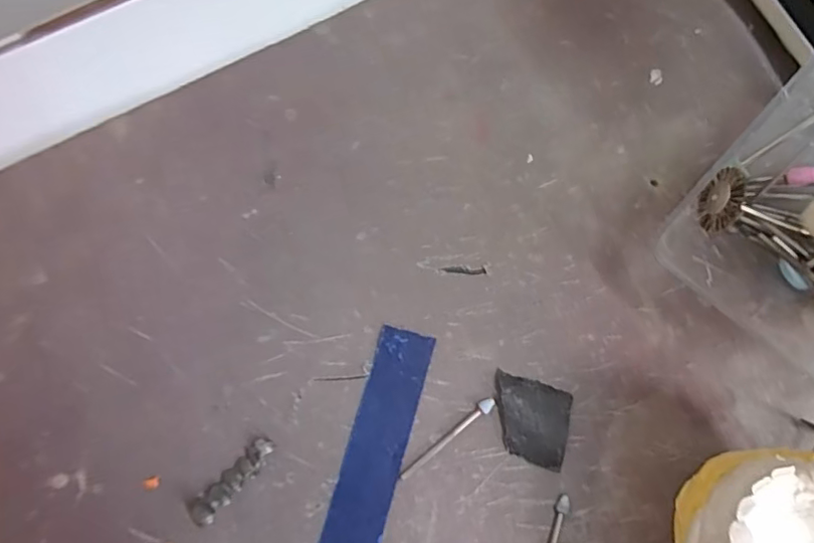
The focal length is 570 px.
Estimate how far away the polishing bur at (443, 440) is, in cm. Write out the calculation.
Edge pixels: (403, 479), (494, 398)
Physical span ≈ 4.4 cm
Span in the image = sqrt((494 - 403)^2 + (479 - 398)^2) = 122 px
Depth = focal length * physical span / span in the image = 570 * 4.4 / 122 = 20.6 cm
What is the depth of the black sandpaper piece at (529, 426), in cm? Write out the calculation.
Edge pixels: (497, 370), (559, 470)
Physical span ≈ 4.3 cm
Span in the image = sqrt((559 - 497)^2 + (470 - 370)^2) = 118 px
Depth = focal length * physical span / span in the image = 570 * 4.3 / 118 = 20.8 cm
